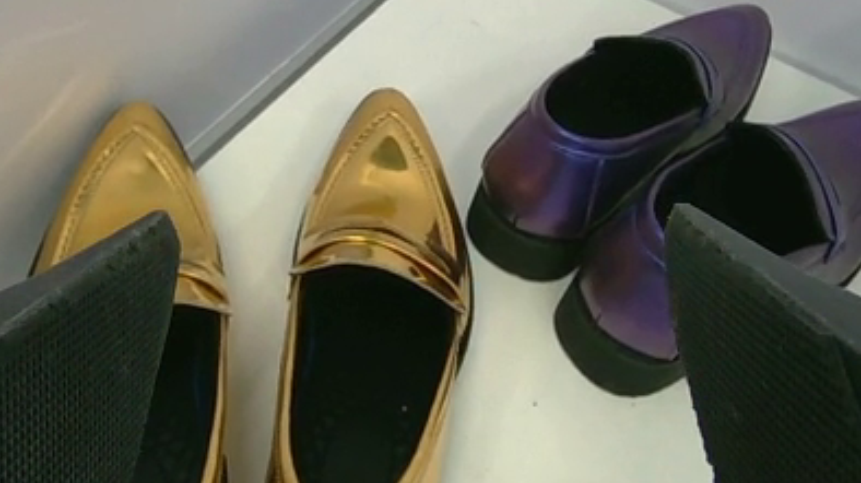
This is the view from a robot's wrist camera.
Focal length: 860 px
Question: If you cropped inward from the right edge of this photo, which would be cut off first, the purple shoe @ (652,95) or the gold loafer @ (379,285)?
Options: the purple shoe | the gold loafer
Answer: the purple shoe

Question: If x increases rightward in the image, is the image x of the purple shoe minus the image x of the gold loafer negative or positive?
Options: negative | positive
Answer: positive

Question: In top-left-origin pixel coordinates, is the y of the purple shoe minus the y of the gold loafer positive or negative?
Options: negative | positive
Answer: negative

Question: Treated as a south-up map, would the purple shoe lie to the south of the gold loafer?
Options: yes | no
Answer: yes

